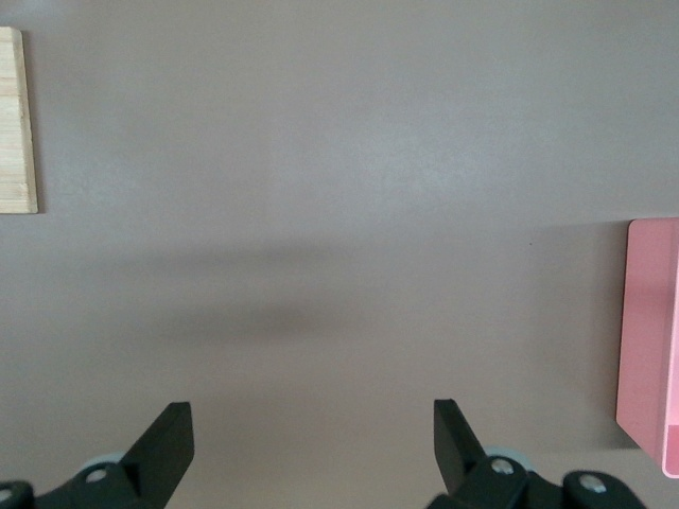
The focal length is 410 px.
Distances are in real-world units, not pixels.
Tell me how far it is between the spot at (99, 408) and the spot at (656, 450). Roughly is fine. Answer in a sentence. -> I get 75 cm.
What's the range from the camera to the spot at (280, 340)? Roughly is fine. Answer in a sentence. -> I'd say 58 cm.
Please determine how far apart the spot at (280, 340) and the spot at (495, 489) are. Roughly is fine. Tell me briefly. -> Just about 51 cm.
